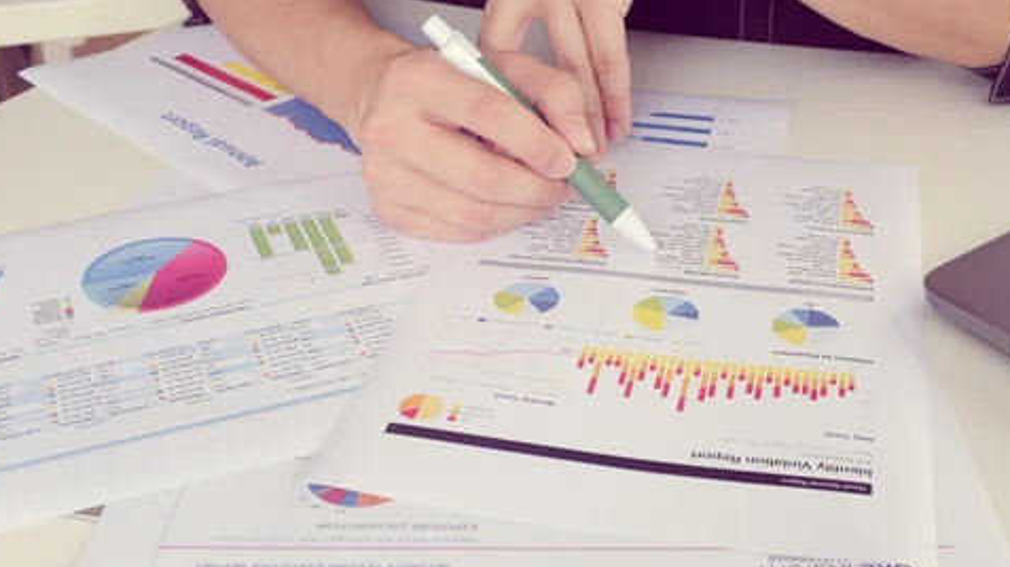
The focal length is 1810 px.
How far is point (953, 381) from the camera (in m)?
0.653
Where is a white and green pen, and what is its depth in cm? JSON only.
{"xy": [583, 166], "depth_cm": 72.0}
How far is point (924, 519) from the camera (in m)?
0.596
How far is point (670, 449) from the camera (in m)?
0.615
